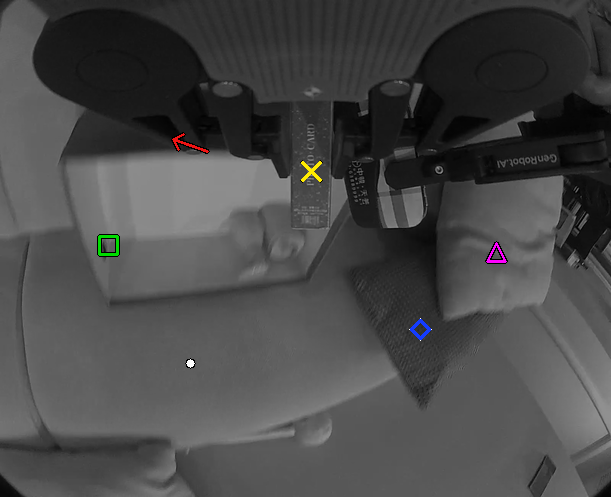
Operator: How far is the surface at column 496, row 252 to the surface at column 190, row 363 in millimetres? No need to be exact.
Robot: Around 458 mm.
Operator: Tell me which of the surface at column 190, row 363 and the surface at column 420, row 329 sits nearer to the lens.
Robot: The surface at column 190, row 363.
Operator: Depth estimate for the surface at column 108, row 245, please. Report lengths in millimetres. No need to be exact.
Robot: I'd say 296 mm.
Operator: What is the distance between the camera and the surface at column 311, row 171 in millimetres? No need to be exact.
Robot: 128 mm, roughly.
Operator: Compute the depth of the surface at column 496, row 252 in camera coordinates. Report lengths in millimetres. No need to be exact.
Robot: Estimated at 372 mm.
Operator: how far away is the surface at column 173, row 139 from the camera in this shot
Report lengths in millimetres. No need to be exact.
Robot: Its depth is about 80 mm.
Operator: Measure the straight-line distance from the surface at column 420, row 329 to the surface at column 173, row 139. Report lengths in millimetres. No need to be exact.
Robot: Roughly 404 mm in a straight line.
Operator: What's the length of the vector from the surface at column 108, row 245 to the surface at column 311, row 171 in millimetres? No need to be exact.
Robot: That's roughly 302 mm.
